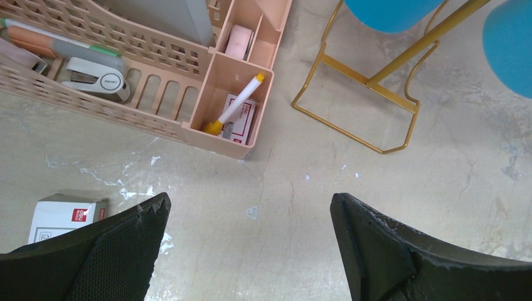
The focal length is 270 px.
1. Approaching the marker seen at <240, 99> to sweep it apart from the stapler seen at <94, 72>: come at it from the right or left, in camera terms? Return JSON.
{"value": "left"}
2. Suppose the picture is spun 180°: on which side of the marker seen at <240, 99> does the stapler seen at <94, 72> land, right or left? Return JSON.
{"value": "right"}
